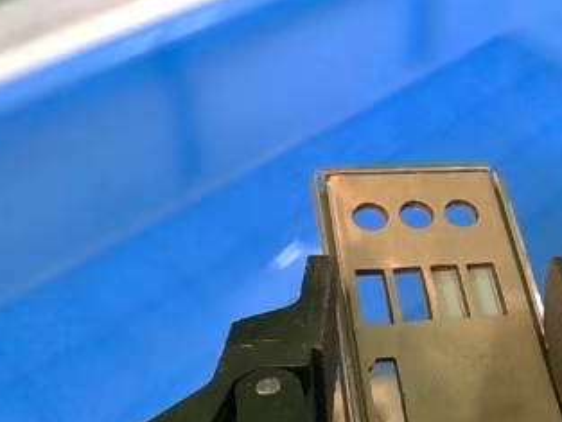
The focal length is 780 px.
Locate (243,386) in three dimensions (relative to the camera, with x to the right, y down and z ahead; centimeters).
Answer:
(-0.5, 2.7, 11.9)

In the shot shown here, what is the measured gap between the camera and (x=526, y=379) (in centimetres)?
15.6

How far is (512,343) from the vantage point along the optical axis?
0.162m

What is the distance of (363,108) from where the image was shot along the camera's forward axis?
362 millimetres

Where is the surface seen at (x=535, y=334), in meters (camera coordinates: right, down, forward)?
(0.056, 0.027, 0.163)

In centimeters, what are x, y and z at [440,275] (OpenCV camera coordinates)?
(3.8, 1.5, 17.8)

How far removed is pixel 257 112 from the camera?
0.326 m

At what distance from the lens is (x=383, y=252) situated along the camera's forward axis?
18.1 cm

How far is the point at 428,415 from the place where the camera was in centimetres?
15.2

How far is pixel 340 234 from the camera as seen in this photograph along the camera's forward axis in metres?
0.185

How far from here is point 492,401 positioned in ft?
0.503

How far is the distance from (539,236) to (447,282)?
0.447 feet

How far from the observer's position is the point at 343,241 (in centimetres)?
18.3
